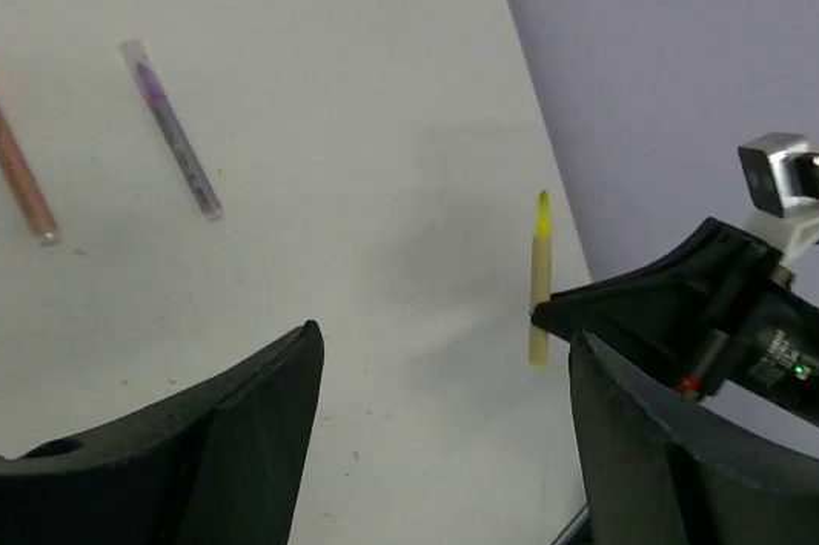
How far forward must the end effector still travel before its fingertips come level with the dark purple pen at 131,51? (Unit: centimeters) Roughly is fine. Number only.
26

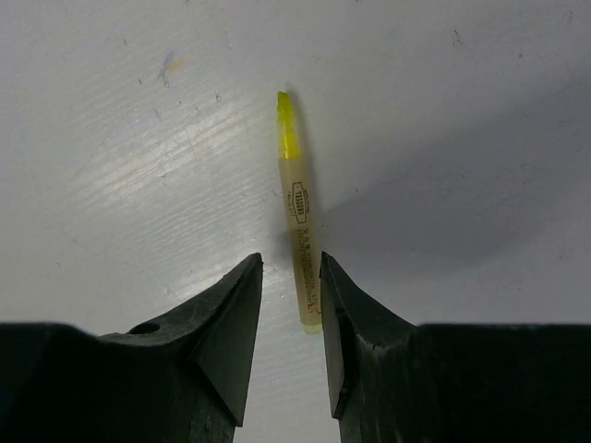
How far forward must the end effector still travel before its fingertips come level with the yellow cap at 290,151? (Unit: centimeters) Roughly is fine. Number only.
3

